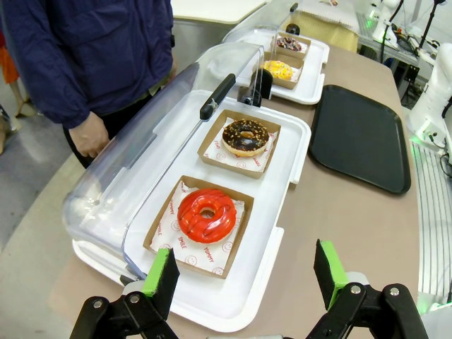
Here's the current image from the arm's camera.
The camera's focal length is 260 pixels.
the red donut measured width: 9 centimetres
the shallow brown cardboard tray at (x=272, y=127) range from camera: 54 centimetres
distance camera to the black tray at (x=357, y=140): 56 centimetres
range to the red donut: 37 centimetres
